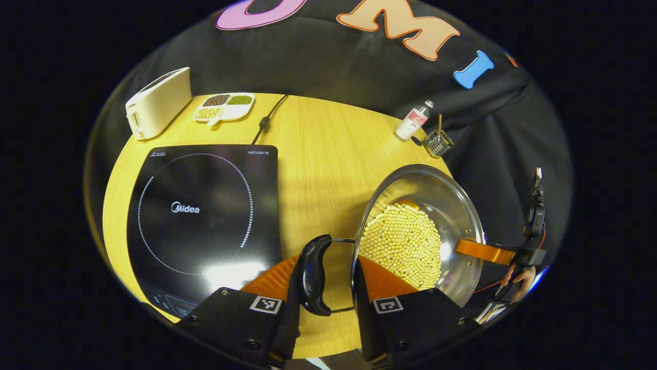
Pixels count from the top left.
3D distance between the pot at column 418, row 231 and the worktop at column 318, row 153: 26.5 cm
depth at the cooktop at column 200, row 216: 16.1 cm
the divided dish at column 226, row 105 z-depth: 32.7 cm
